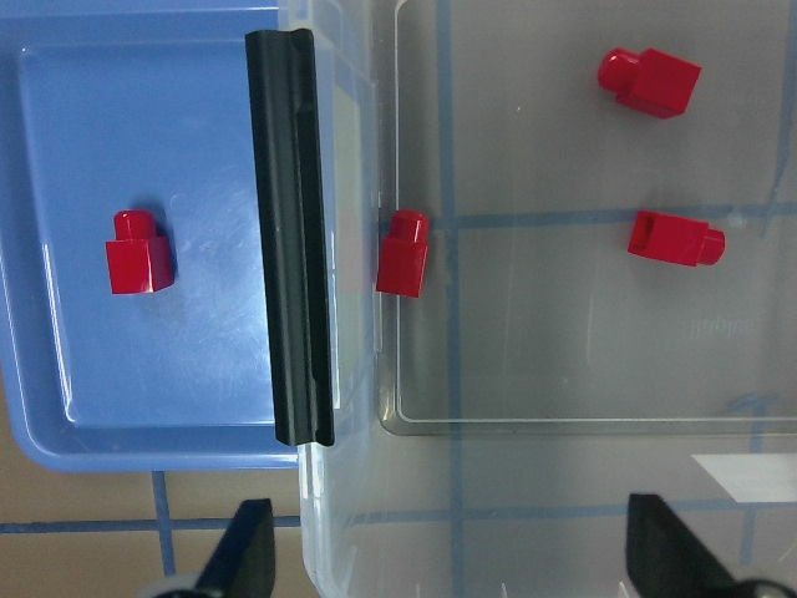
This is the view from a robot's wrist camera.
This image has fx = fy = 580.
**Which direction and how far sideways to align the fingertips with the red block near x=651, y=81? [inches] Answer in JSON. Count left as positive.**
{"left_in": -5.7}

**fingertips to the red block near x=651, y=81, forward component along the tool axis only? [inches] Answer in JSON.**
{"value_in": 9.0}

